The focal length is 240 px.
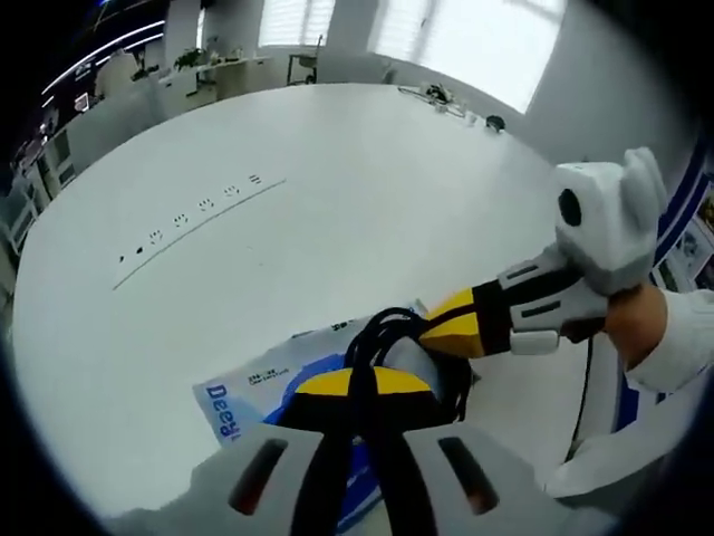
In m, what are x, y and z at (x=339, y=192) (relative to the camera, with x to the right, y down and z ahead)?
(-0.035, -0.106, 0.328)

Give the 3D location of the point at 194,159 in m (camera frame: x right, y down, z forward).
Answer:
(-0.315, -0.199, 0.321)

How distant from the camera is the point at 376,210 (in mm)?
319

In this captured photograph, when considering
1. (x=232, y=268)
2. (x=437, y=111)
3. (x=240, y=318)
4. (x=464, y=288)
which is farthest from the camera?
(x=437, y=111)

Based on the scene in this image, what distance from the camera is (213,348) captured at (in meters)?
0.168

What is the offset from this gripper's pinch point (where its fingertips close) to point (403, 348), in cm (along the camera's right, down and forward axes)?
(3.2, 1.1, 4.2)

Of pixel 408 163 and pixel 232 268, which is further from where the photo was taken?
pixel 408 163

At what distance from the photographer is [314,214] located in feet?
0.946

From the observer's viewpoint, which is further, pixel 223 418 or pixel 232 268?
pixel 232 268

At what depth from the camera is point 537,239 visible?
39.6 centimetres

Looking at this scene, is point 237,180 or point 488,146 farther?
point 488,146

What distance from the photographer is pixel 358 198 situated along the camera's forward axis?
328mm

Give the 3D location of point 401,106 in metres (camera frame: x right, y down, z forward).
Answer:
(0.147, -0.629, 0.768)

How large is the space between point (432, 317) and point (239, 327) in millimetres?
165

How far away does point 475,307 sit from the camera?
148 mm

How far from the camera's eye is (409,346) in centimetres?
16.8

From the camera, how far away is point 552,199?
616mm

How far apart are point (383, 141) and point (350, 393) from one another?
0.521 metres

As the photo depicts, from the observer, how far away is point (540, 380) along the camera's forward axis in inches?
8.23

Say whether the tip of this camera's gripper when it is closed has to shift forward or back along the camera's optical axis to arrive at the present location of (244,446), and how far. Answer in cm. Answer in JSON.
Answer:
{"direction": "back", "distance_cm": 8.0}

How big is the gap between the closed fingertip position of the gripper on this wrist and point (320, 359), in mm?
67

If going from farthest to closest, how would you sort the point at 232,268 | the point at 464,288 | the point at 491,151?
the point at 491,151 > the point at 464,288 > the point at 232,268

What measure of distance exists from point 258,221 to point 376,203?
0.538 feet

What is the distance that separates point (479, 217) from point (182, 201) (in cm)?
48.2

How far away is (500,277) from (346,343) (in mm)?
135

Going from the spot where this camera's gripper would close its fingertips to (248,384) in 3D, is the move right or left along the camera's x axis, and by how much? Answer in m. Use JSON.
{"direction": "left", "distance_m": 0.085}

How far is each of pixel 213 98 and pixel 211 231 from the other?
4548 millimetres
